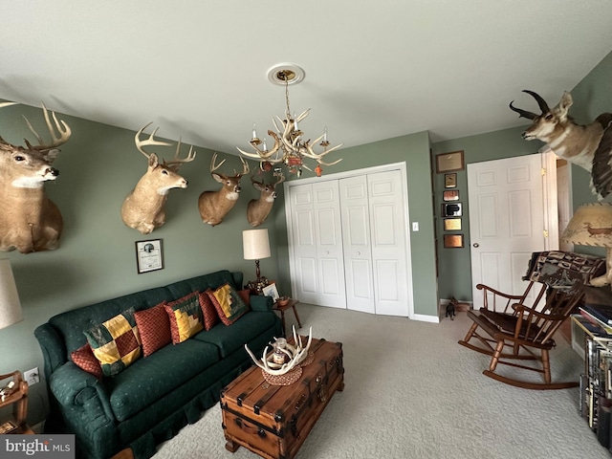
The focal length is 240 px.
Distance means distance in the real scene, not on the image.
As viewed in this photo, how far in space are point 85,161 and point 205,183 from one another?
1211mm

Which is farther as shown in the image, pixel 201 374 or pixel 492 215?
pixel 492 215

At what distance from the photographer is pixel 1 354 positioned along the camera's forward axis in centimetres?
172

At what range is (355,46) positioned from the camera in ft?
4.92

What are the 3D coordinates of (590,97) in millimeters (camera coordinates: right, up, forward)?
(2261, 1052, 1930)

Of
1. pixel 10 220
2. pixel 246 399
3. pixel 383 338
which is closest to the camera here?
pixel 246 399

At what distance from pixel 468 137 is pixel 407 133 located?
0.98 metres

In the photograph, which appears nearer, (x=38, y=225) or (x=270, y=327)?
(x=38, y=225)

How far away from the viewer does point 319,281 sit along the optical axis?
415cm

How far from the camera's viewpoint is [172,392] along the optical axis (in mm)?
1753

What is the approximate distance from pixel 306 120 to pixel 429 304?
9.14 ft

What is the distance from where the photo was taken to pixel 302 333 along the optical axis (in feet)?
10.4

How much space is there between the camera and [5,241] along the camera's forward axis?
67.7 inches

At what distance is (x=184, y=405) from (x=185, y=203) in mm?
2074

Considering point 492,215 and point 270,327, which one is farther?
point 492,215

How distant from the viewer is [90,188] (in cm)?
221

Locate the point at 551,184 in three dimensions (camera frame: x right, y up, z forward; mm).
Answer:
(3034, 562, 3004)

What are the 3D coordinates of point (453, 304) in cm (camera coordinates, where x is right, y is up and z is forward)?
(204, -104, 335)

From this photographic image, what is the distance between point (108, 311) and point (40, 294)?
46 centimetres

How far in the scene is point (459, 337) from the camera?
2.77 m

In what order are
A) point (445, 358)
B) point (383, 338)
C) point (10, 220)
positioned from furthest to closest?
point (383, 338)
point (445, 358)
point (10, 220)

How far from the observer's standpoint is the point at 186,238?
2947 mm

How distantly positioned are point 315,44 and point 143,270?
2553 millimetres
